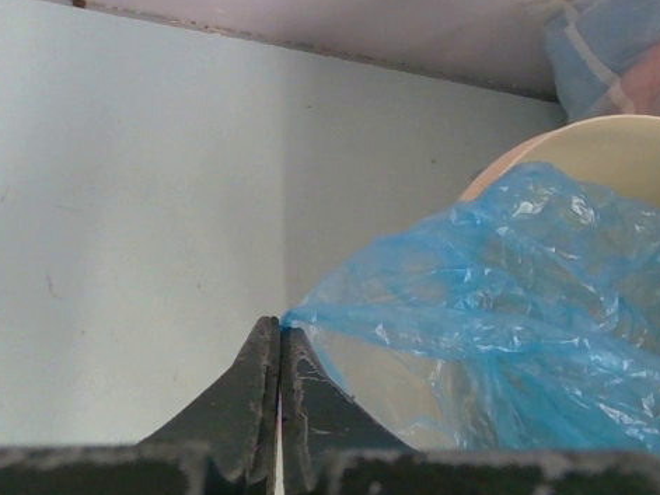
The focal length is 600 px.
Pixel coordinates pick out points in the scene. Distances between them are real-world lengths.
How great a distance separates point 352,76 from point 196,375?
293 mm

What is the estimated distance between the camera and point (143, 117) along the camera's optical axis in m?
0.464

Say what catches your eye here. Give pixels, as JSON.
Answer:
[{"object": "film", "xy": [603, 306]}]

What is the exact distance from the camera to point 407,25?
1.743 ft

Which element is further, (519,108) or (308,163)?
(519,108)

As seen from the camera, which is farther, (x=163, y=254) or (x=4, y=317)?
(x=163, y=254)

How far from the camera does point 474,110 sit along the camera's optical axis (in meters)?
0.569

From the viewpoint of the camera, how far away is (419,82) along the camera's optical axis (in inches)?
22.04

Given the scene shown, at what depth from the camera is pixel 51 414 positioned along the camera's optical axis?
375 millimetres

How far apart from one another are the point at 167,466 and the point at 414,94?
54.8cm

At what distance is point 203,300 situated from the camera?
43.1cm

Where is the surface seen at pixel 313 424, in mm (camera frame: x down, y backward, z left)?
(25, -85, 3)

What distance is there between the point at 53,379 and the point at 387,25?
0.391 metres

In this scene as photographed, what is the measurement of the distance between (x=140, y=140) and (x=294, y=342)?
0.371 meters

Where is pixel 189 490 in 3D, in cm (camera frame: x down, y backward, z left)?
(1.4, -3.4, 0.8)

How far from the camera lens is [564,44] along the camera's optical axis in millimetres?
503

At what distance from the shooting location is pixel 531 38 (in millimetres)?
547

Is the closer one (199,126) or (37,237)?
(37,237)
